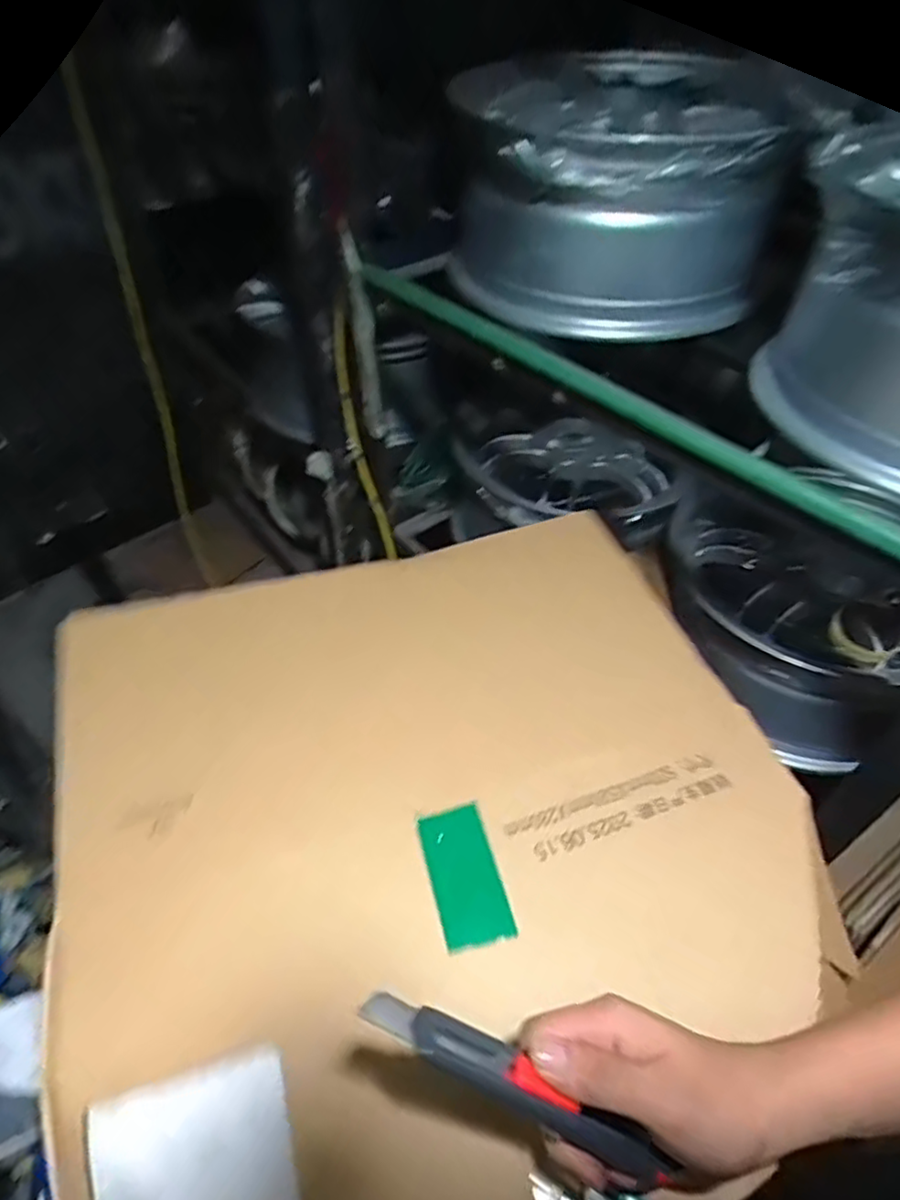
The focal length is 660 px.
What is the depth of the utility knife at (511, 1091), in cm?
31.1
